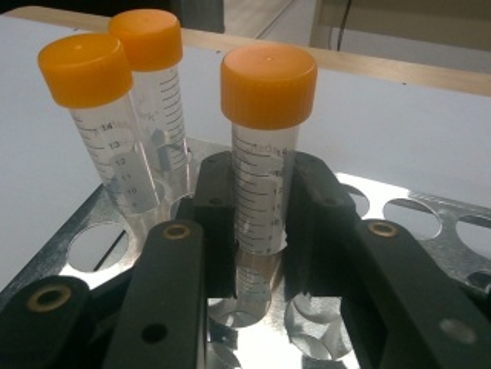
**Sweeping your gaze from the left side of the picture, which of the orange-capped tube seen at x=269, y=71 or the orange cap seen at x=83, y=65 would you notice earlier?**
The orange cap.

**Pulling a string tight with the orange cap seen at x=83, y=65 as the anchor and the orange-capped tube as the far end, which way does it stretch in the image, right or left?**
Right.

